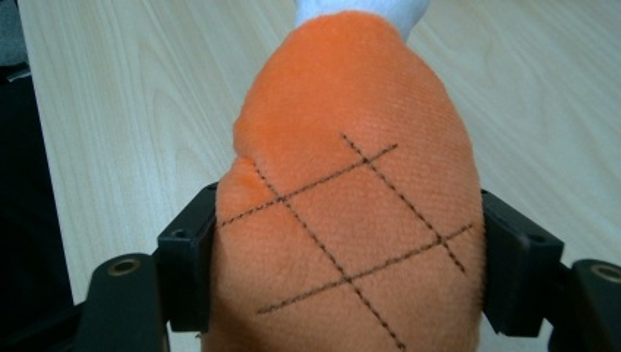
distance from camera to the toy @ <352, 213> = 67 mm.
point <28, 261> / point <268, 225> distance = 283 mm.
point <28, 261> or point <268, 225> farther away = Point <28, 261>.
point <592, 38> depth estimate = 178 mm.
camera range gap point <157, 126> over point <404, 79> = 102 mm.
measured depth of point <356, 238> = 66 mm.
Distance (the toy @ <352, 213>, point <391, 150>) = 16 mm.
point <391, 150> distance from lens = 68 mm.
